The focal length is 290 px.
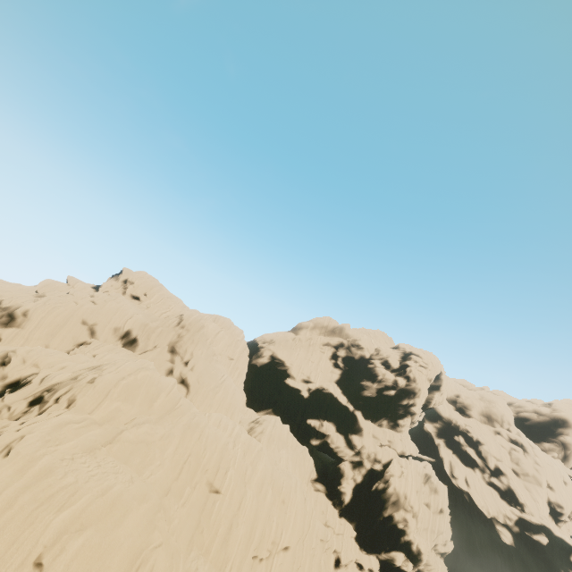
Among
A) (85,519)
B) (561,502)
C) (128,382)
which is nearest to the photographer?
(85,519)

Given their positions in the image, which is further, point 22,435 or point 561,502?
point 561,502

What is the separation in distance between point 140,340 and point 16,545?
30.3m

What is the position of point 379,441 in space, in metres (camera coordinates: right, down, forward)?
(16.14, 26.96, 49.44)

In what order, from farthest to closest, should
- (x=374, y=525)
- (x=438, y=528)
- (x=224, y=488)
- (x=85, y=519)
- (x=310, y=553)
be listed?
(x=438, y=528) → (x=374, y=525) → (x=310, y=553) → (x=224, y=488) → (x=85, y=519)

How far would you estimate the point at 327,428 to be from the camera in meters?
51.5

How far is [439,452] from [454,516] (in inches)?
462

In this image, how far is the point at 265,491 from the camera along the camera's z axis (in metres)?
28.5

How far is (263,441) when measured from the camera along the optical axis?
3934 centimetres

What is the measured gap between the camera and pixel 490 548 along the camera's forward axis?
4831 cm

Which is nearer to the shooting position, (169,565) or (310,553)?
(169,565)

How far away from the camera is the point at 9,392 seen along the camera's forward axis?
64.8ft

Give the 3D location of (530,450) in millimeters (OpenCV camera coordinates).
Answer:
(51174, 34522, 59875)

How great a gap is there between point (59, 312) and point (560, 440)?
106874 mm

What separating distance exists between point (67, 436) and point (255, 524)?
18605mm

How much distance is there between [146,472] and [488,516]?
60278mm

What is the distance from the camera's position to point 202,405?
118ft

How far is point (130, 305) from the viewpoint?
39.8 meters

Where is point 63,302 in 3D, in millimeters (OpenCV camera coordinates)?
(-27374, 2038, 35250)

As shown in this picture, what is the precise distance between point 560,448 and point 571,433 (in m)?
5.44

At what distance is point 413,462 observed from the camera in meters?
48.1

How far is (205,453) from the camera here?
2495 centimetres

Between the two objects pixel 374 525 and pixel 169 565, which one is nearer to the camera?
pixel 169 565
